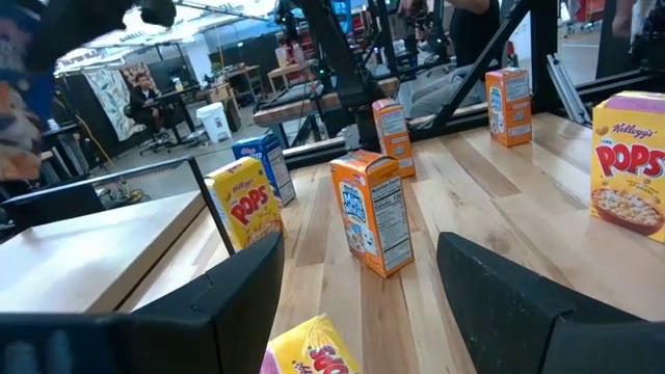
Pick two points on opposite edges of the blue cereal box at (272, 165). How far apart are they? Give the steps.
Actual span: about 12.4 cm
Edge pixels: (247, 138), (294, 189)
Span in pixels = sqrt((294 - 247)^2 + (189 - 138)^2) = 69 px
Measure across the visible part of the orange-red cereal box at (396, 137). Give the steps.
Actual span: about 4.7 cm
Edge pixels: (379, 141), (407, 135)
Span in pixels = sqrt((407 - 379)^2 + (141 - 135)^2) = 29 px
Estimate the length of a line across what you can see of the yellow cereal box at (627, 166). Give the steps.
Actual span: about 13.2 cm
Edge pixels: (627, 91), (627, 228)
Span in pixels = 228 - 91 = 137 px
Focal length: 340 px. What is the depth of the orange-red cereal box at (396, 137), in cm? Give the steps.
Depth = focal length * actual span / span in pixels = 340 * 4.7 / 29 = 55.1 cm
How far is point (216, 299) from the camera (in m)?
0.06
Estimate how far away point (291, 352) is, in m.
0.14
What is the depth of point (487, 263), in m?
0.08
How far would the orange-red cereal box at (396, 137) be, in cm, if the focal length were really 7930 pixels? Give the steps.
Depth = focal length * actual span / span in pixels = 7930 * 4.7 / 29 = 1285.2 cm
